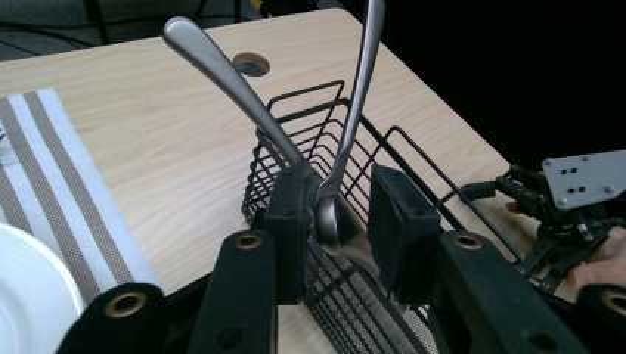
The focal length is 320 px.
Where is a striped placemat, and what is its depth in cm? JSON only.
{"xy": [58, 202], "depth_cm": 26.8}
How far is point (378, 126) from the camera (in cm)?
43.0
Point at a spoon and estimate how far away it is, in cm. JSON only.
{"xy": [188, 40], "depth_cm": 15.9}
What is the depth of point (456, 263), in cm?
6.3
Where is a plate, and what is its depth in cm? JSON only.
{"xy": [42, 306], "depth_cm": 20.4}
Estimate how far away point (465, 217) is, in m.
0.385
